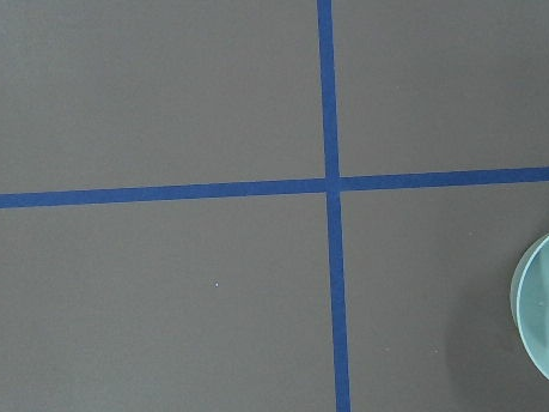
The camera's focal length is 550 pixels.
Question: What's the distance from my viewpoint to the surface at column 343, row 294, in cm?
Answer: About 40.1 centimeters

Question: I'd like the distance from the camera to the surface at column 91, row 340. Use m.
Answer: About 0.416 meters

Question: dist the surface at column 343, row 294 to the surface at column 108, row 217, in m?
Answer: About 0.181 meters

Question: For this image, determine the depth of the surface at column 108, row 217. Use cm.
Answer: About 41.4 centimeters

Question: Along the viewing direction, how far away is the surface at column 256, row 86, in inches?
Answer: About 15.9 inches

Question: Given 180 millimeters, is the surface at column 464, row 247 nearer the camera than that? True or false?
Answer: False

